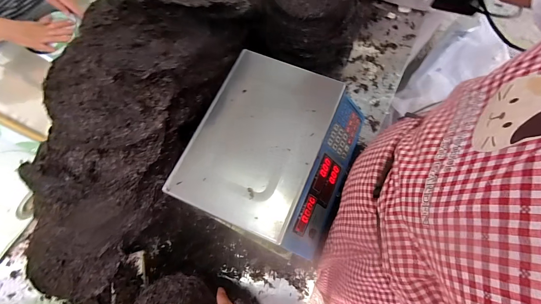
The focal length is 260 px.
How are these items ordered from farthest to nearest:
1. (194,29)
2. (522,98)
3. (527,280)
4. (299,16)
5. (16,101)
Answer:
(16,101) > (299,16) > (194,29) > (522,98) > (527,280)

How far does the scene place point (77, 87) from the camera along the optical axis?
0.417 metres

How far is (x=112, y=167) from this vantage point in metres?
0.439

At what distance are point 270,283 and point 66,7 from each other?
939 millimetres

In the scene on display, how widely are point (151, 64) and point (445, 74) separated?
129.6 cm

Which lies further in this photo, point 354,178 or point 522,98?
point 354,178

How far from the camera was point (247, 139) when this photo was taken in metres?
0.478

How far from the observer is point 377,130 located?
0.688 m

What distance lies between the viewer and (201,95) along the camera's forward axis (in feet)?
1.794

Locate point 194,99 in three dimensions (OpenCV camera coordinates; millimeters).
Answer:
(-160, -109, 538)

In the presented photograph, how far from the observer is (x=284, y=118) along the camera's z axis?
1.627ft

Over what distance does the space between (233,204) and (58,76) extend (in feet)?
1.160

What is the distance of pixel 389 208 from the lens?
280 millimetres

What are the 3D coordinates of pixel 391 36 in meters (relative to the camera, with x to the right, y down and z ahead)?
(0.374, -0.356, 0.794)

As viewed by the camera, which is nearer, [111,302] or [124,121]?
[124,121]

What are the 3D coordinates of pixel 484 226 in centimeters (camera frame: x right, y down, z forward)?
(13.3, 4.6, 16.0)

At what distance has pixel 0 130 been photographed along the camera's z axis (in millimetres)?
664

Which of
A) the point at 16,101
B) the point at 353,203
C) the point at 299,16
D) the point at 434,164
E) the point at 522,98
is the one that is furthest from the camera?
the point at 16,101

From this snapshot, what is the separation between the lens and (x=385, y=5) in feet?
2.719

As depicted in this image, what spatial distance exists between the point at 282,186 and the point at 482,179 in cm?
30.6

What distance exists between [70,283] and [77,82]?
1.317 ft

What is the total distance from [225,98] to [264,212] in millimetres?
238

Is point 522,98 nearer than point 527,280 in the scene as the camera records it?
No
